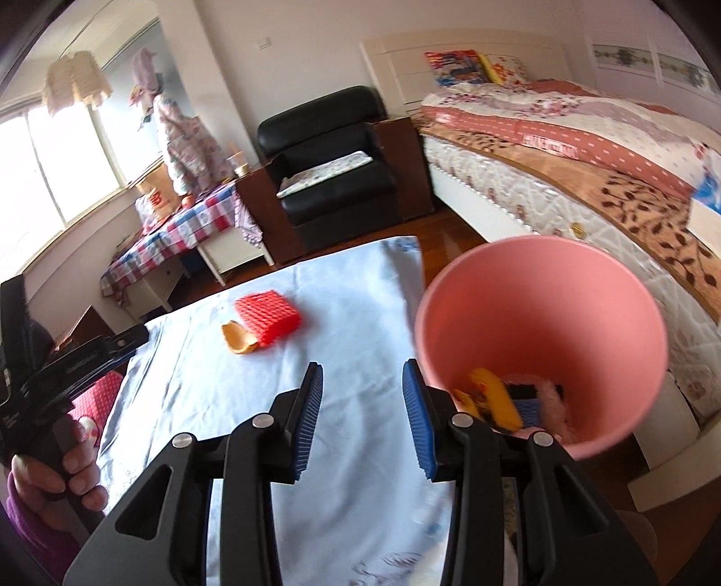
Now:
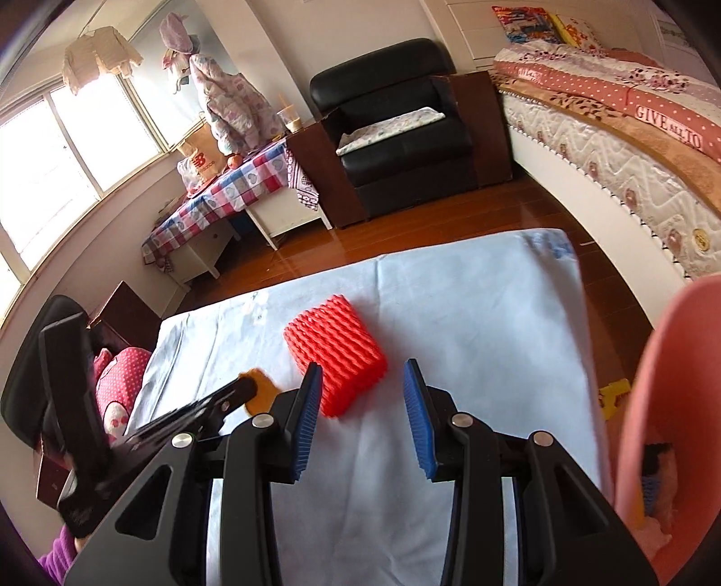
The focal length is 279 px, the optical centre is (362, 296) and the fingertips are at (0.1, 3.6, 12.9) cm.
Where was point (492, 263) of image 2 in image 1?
[360, 258]
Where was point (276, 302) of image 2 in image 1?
[234, 297]
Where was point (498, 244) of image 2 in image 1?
[366, 247]
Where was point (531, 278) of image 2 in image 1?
[380, 262]
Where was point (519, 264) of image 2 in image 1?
[375, 256]
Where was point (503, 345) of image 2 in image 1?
[362, 299]
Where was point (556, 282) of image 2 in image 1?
[396, 262]
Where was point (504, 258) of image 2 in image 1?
[367, 254]
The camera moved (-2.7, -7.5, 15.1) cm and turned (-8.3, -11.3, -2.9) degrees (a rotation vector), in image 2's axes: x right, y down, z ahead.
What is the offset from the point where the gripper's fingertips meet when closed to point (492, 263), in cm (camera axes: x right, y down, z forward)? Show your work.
Match in image 1: (360, 258)
Lens distortion: too large to triangulate
Depth by eye ≈ 19.5 cm
Right of the camera ≈ 10.0 cm
Down from the camera ≈ -2.5 cm
From the fingertips = (right, down, depth) - fingertips = (10.0, -2.5, 19.5) - (0.1, 3.6, 12.9) = (9.9, -6.1, 6.6) cm
Between the fingers? no
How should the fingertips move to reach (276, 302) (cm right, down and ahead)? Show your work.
Match in image 1: (234, 297)
Lens distortion: small
Corrected for the turn = (234, 297) rotated by (8.3, 11.3, 2.9) degrees = (296, 253)
Shift in y = 253 - 302 = -49 px
Pixels from centre = 253 - 296 = -43 px
Depth = (focal length · move down - pixels from centre · move ahead) / shift = (279 · (-7.5) - (-43) · 15.1) / (-49) = (-2092.5 - (-649.3)) / (-49) = -1443.2 / (-49) = 29.5 cm
Right of the camera ≈ -9.3 cm
Down from the camera ≈ 0.6 cm
From the fingertips = (right, down, depth) - fingertips = (-9.3, 0.6, 29.5) - (0.1, 3.6, 12.9) = (-9.4, -3.0, 16.6) cm
Between the fingers? no
